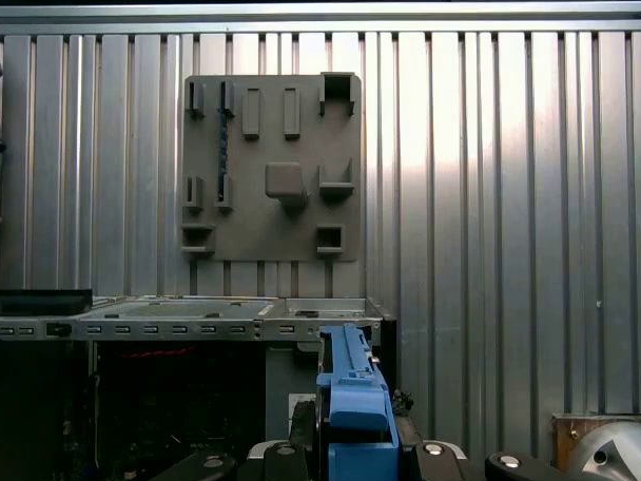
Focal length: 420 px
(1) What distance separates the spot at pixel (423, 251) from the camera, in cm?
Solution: 48.6 cm
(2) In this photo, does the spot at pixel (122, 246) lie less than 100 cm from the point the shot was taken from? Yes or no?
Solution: Yes
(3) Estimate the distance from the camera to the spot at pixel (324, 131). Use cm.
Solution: 48.4 cm
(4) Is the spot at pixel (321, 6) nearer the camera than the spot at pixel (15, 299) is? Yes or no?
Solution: No
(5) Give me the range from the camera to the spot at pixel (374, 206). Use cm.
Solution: 48.9 cm
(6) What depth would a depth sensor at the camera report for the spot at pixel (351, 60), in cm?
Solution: 49.7 cm
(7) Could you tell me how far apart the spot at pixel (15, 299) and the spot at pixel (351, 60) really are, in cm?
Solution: 42.1 cm
